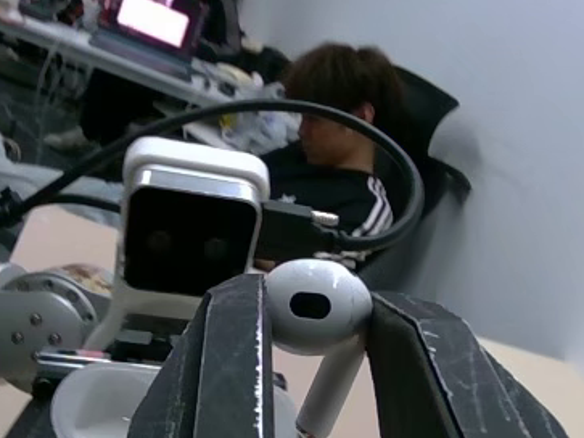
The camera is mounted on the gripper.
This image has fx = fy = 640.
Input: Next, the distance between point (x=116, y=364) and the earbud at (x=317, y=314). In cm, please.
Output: 10.6
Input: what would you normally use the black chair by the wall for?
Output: sitting on
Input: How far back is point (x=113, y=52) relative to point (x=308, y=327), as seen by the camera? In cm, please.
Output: 164.6
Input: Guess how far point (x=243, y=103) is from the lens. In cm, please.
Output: 27.4
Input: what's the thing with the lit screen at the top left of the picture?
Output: it's an open laptop.
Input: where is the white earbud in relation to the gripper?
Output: it's held between the two dark gripper fingers.
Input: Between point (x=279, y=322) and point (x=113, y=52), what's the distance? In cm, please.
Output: 177.8
